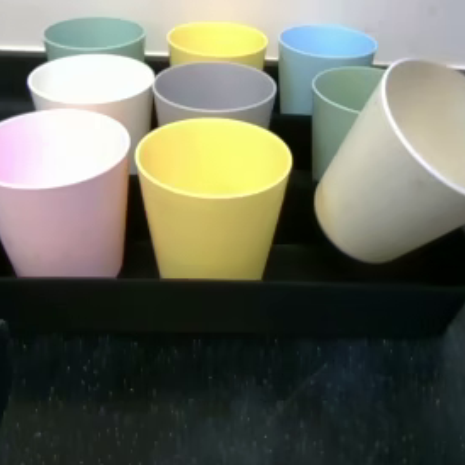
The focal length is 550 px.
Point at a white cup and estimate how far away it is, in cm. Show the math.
Pixel: (409, 182)
Edge pixels: (373, 97), (446, 234)
Apparent span = √((446 - 373)² + (234 - 97)²) = 155 px
Physical span ≈ 6.9 cm
Distance = focal length · physical span / apparent span = 550 · 6.9 / 155 = 24.5 cm
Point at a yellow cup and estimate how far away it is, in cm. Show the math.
Pixel: (212, 162)
Edge pixels: (213, 119), (213, 277)
Apparent span = 277 - 119 = 158 px
Physical span ≈ 8.1 cm
Distance = focal length · physical span / apparent span = 550 · 8.1 / 158 = 28.2 cm
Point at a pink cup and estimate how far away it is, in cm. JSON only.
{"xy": [46, 158], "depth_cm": 28.5}
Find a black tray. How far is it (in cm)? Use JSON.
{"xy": [326, 294], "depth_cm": 25.8}
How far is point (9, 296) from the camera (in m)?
0.26
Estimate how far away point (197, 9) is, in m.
0.46
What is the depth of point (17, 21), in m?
0.47
